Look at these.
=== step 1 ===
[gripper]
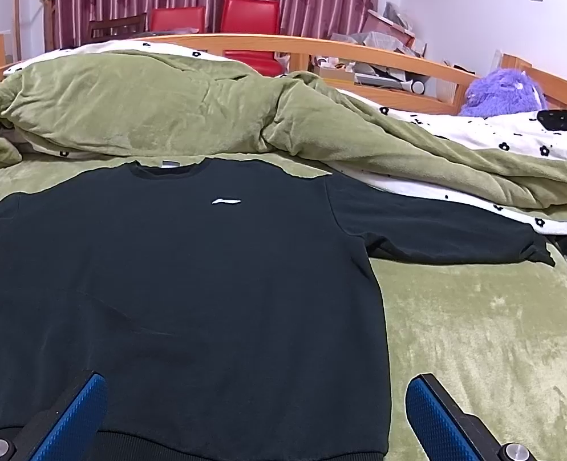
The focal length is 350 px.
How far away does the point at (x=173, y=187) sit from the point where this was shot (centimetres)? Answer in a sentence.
Relative to the camera, the point at (x=173, y=187) sits at a depth of 60.2 cm.
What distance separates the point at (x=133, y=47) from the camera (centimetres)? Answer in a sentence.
The point at (x=133, y=47) sits 87.1 cm from the camera.
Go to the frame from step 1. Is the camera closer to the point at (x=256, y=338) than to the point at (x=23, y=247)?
yes
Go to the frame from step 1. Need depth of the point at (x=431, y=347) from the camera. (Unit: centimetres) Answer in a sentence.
The depth at the point at (x=431, y=347) is 35.8 cm.
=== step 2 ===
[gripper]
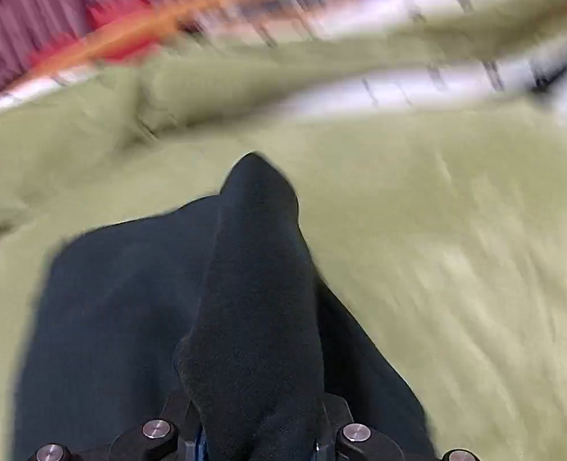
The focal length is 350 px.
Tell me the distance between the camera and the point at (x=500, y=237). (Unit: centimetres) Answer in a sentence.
The camera sees the point at (x=500, y=237) at a depth of 25.8 cm.
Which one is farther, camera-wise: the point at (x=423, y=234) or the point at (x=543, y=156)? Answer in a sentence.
Out of the point at (x=423, y=234) and the point at (x=543, y=156), the one further from the camera is the point at (x=543, y=156).
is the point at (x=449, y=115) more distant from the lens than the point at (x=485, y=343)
yes
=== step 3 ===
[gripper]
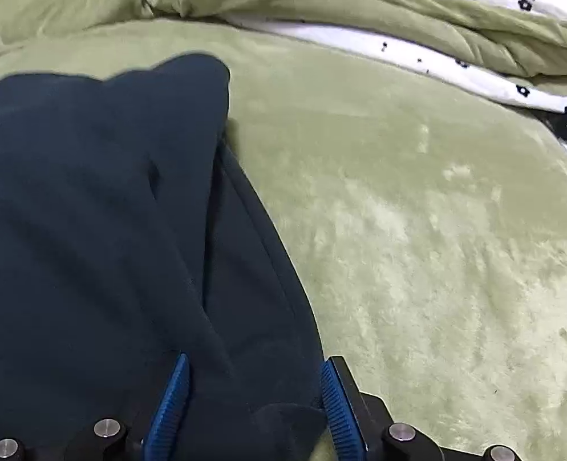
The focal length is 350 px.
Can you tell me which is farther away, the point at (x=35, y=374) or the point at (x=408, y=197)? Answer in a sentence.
Comparing the point at (x=408, y=197) and the point at (x=35, y=374), the more distant object is the point at (x=408, y=197).
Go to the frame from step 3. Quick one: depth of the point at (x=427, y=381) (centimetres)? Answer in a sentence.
The z-distance from the camera to the point at (x=427, y=381) is 14.9 cm.
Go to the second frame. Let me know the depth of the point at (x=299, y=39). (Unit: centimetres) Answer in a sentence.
The estimated depth of the point at (x=299, y=39) from the camera is 58.6 cm.
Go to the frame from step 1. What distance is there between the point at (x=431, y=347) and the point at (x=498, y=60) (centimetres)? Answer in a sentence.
From the point at (x=431, y=347) to the point at (x=498, y=60) it is 144.3 cm.
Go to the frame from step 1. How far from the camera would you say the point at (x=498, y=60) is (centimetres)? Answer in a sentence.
The image puts the point at (x=498, y=60) at a depth of 119.4 cm.
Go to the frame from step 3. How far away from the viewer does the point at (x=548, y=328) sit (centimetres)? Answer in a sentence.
Looking through the camera, the point at (x=548, y=328) is about 17.5 cm away.
